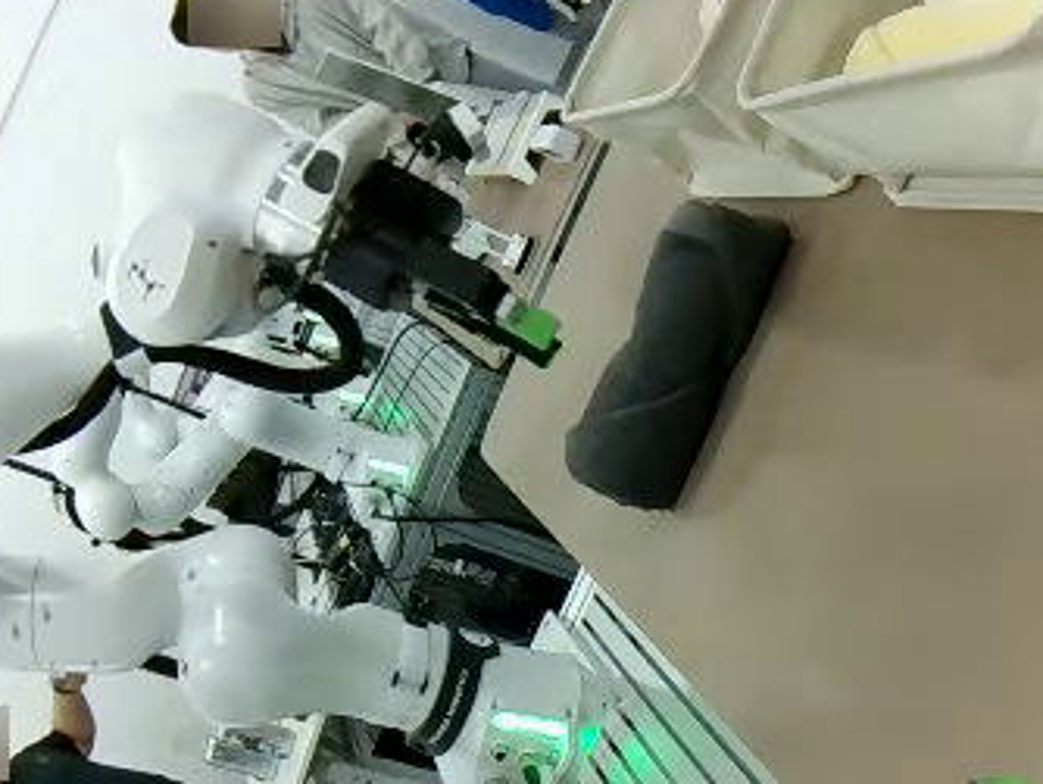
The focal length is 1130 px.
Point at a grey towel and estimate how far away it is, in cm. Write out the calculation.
Pixel: (682, 357)
Endpoints: (610, 496), (739, 212)
Span in the image = √((739 − 610)² + (496 − 212)²) = 312 px
Real span ≈ 20.7 cm
Depth = focal length × real span / span in the image = 1130 × 20.7 / 312 = 75.0 cm
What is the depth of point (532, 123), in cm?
239.7
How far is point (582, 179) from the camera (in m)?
2.052
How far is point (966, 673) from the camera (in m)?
0.478
